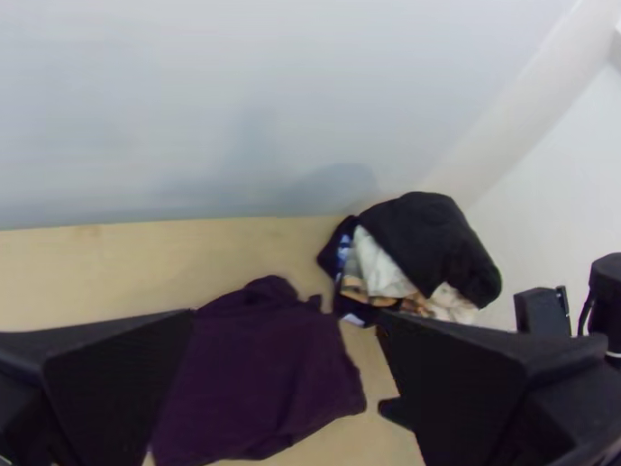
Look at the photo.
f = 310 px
Let me know how far beyond point (339, 465) point (386, 258) sits along the viewing direction. Report lengths in centimetres. Round it. Tell me briefly.
Seen from the camera, point (386, 258) lies further off than point (339, 465) by about 12 centimeters.
Say how far point (43, 91) is from point (207, 121). Report lengths in centimetres. Round it. Tell me briefly.
Point (43, 91) and point (207, 121) sit about 22 centimeters from each other.
the depth at point (202, 268) in centimetres? Round it. Tell me briefly.
Along the camera's viewing axis, point (202, 268) is 42 centimeters out.
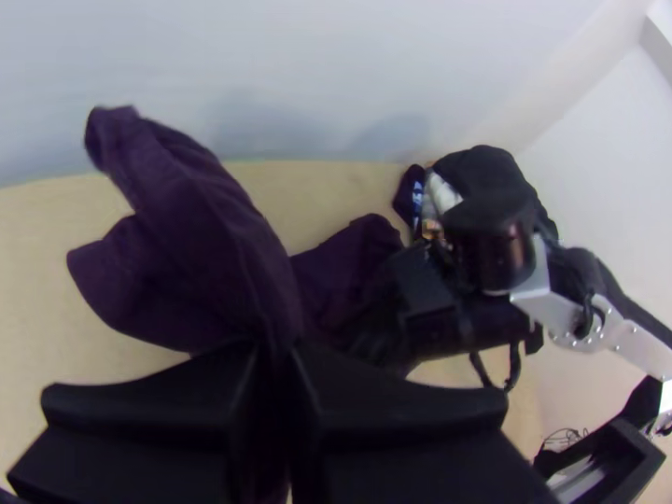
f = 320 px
Let me know how far beyond point (391, 215) point (447, 103) sits along the viewing direction. Report lengths in centimetres. Round it. Tell me briefly.
Seen from the camera, point (447, 103) lies further off than point (391, 215) by about 11 centimeters.
Say how far point (391, 215) is from point (78, 120). Report lengths in centimetres. Round it. Tell me briefly.
Point (391, 215) and point (78, 120) sit about 50 centimeters from each other.
the depth at point (351, 142) in centimetres? Round it. Tell me briefly.
Along the camera's viewing axis, point (351, 142) is 62 centimeters out.
